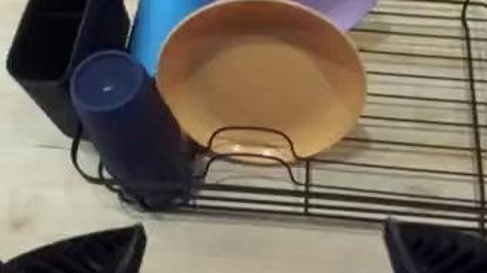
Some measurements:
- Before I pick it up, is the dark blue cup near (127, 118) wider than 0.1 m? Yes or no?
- No.
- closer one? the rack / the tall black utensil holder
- The tall black utensil holder.
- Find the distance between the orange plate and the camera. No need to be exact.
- 0.45 m.
